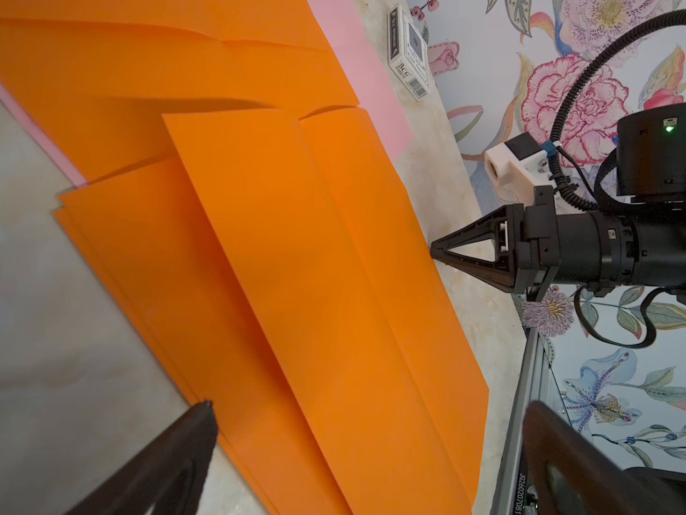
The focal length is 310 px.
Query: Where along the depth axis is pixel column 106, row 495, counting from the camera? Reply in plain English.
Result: Looking through the camera, pixel column 106, row 495 is about 68mm away.
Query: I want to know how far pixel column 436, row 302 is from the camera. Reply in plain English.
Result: The z-distance from the camera to pixel column 436, row 302 is 287mm.
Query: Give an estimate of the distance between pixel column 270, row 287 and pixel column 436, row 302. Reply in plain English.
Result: A string stretched from pixel column 270, row 287 to pixel column 436, row 302 would measure 179mm.
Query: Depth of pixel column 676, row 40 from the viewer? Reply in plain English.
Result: The photo places pixel column 676, row 40 at a depth of 350mm.
